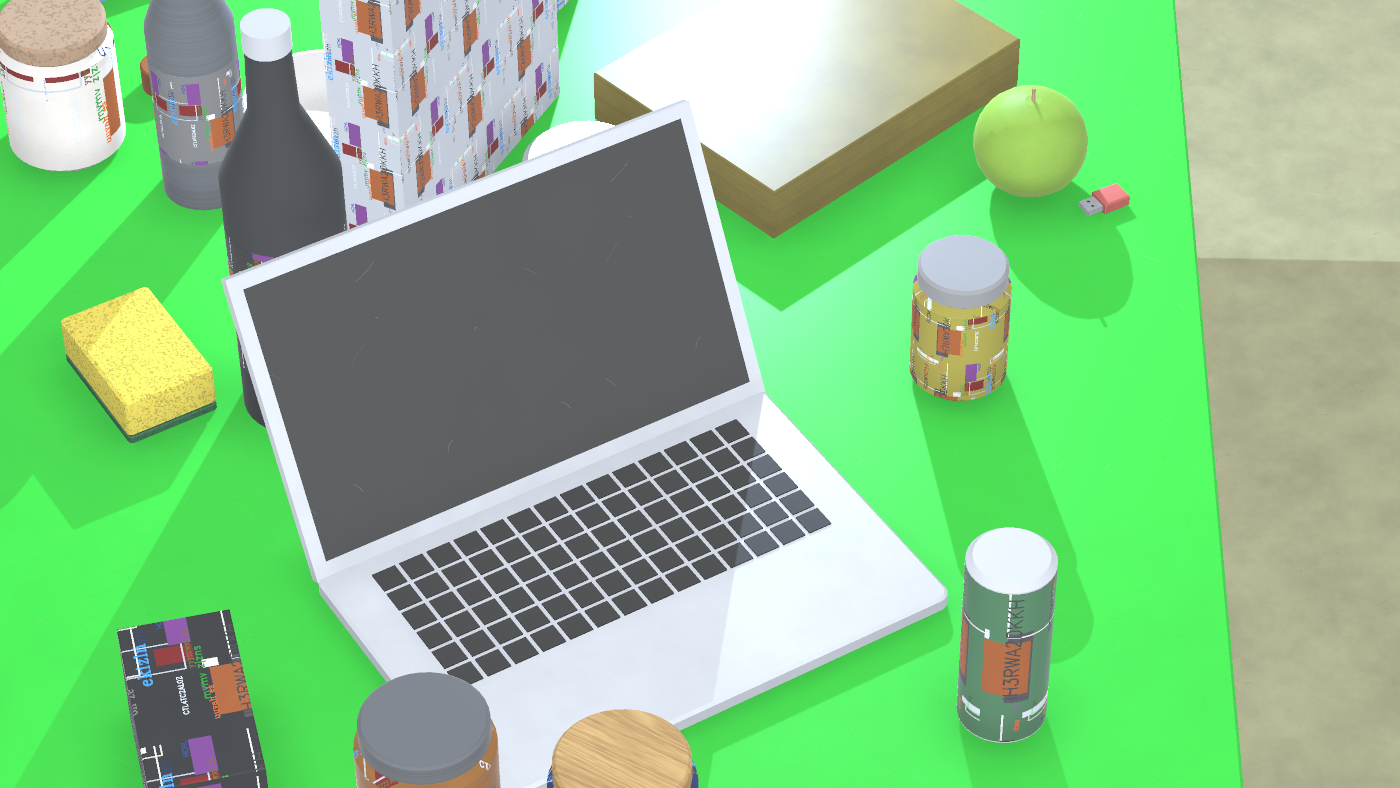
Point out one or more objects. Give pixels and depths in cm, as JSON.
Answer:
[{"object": "jar", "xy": [960, 318], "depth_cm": 248.0}, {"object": "plug", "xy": [1105, 200], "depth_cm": 266.8}]

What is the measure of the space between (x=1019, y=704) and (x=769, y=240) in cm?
48.0

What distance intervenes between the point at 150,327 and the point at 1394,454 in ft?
4.971

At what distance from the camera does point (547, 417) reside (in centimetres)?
245.7

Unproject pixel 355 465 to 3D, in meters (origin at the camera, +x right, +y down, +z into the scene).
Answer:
(-0.210, 0.044, 2.401)

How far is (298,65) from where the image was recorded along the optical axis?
9.057ft

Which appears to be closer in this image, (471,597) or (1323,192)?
(471,597)

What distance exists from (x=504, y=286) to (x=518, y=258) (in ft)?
0.063

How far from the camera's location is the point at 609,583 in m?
2.399

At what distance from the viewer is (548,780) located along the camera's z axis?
216.4 cm

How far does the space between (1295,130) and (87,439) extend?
1833 millimetres

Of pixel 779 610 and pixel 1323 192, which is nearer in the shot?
pixel 779 610

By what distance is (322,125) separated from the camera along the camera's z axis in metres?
2.740

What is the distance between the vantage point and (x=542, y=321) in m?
2.443

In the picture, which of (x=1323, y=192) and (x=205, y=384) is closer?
(x=205, y=384)

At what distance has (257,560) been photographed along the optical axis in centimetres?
243.4

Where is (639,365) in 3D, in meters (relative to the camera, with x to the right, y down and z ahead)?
(-0.038, -0.018, 2.480)

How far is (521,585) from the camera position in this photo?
240.0cm
